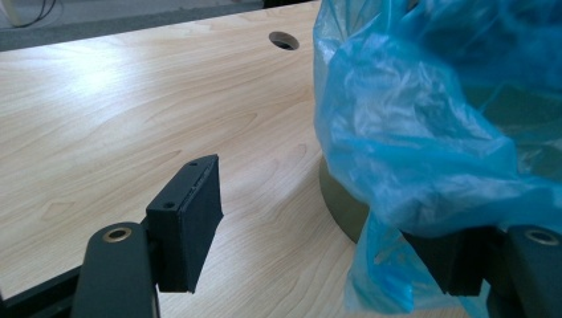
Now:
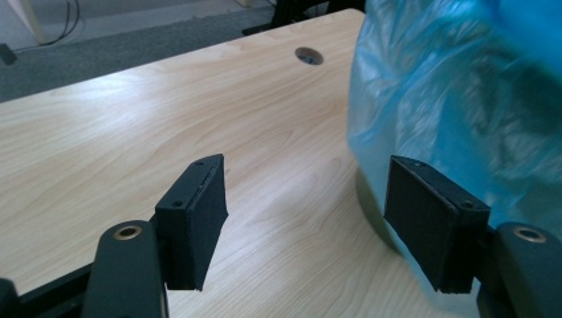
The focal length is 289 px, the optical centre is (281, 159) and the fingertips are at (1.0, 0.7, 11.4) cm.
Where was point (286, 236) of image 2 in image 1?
[238, 224]
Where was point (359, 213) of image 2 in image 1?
[322, 203]
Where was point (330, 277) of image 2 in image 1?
[282, 270]
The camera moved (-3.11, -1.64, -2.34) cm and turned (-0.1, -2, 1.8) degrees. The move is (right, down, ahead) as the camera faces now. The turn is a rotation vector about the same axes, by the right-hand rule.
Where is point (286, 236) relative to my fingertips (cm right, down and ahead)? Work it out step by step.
In image 1: (238, 224)
Lens distortion: small
Without the rotation = (238, 224) rotated by (0.1, 2, -1.8) degrees = (250, 224)
Shift in x = 250 - 286 = -36 px
Pixels from centre = 250 - 281 = -31 px
Depth = (focal length * move right - pixels from centre * move ahead) / shift = (289 * (-3.11) - (-31) * (-2.34)) / (-36) = (-898.79 - 72.54) / (-36) = -971.33 / (-36) = 27.0 cm
Right of the camera = (x - centre x) * depth / focal length = (286 - 281) * 27.0 / 289 = 0.5 cm
Down from the camera = (y - centre y) * depth / focal length = (236 - 159) * 27.0 / 289 = 7.2 cm
Offset = (right, down, depth) - fingertips = (0.5, 7.2, 27.0) - (1.0, 0.7, 11.4) = (-0.5, 6.5, 15.6) cm
Between the fingers? no
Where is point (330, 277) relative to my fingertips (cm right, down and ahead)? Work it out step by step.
In image 1: (282, 270)
Lens distortion: small
Without the rotation = (282, 270) rotated by (0.1, 2, -1.8) degrees = (296, 269)
Shift in x = 296 - 330 = -34 px
Pixels from centre = 296 - 281 = 15 px
Depth = (focal length * move right - pixels from centre * move ahead) / shift = (289 * (-3.11) - 15 * (-2.34)) / (-34) = (-898.79 - (-35.1)) / (-34) = -863.69 / (-34) = 25.4 cm
Right of the camera ≈ 4.4 cm
Down from the camera ≈ 10.5 cm
Offset = (right, down, depth) - fingertips = (4.4, 10.5, 25.4) - (1.0, 0.7, 11.4) = (3.4, 9.8, 14.0) cm
Between the fingers? no
